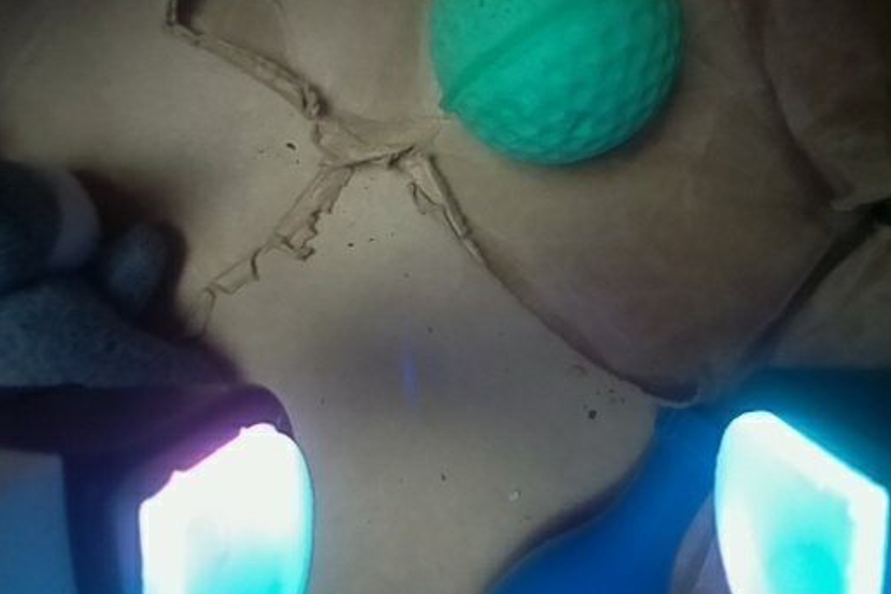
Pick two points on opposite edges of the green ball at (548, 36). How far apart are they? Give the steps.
Physical size ≈ 4.0 cm
Opposite edges: (433, 61), (681, 9)
Size in the image = √((681 − 433)² + (61 − 9)²) = 253 px
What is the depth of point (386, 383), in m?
0.11
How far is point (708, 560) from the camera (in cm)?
10.4
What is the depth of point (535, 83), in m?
0.08
